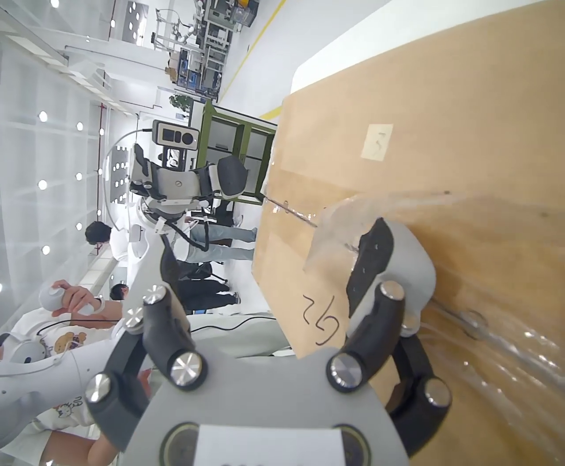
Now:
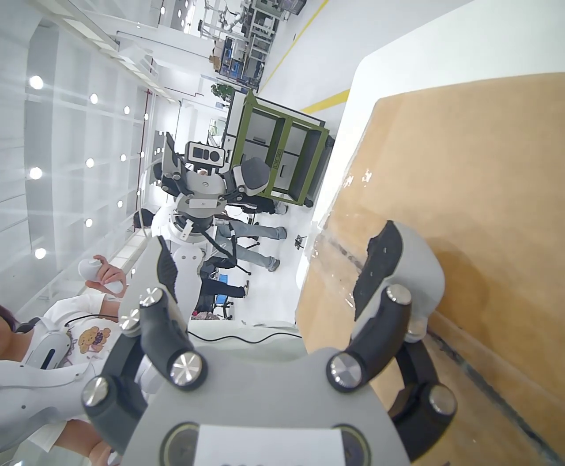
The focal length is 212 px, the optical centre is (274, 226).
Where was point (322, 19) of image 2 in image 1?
[272, 31]
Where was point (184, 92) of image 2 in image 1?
[141, 104]
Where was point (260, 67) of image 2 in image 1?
[218, 77]
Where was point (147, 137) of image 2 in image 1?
[104, 152]
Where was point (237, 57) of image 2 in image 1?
[194, 68]
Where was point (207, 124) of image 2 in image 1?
hidden
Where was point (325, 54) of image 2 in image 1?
[278, 64]
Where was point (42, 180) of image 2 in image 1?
out of view
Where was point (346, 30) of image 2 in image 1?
[295, 41]
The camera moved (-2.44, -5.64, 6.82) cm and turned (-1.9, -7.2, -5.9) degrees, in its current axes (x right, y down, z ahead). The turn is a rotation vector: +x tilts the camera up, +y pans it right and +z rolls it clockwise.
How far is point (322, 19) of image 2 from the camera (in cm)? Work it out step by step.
Same point in image 1: (272, 31)
Lens distortion: too large to triangulate
Estimated depth ~ 226.4 cm
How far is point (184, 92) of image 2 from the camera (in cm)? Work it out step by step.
Same point in image 1: (141, 104)
Lens distortion: too large to triangulate
Estimated depth ~ 551.3 cm
